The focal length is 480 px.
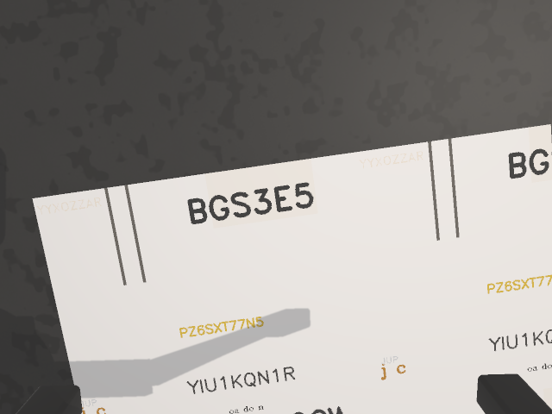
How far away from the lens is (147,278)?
199mm

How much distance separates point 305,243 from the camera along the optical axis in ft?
0.65

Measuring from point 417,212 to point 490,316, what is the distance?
0.06m

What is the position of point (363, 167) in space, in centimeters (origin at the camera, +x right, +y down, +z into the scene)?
(3.5, -1.6, 19.4)

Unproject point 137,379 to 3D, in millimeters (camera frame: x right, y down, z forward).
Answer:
(-59, 74, 206)

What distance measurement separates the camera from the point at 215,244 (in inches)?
7.76

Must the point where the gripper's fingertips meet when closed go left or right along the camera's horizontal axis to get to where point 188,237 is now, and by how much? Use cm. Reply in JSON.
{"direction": "left", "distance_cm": 3.7}

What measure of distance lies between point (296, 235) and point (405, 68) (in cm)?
7.9

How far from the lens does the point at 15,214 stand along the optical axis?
0.635ft

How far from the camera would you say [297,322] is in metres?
0.20

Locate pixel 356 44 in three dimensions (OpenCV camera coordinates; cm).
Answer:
(3.1, -6.3, 18.6)

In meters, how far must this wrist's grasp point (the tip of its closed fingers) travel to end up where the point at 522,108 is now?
0.15

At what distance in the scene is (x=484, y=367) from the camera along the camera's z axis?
0.683 feet

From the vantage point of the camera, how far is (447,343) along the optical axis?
20.6cm

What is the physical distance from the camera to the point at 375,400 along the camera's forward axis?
210 mm

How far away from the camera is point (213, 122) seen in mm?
190

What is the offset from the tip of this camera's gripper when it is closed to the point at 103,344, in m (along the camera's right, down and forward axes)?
(-0.074, 0.011, 0.083)

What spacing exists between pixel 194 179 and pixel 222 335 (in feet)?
0.22

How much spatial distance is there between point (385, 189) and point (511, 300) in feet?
0.24

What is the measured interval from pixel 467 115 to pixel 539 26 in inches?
1.68

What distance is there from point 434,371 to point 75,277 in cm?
15.7
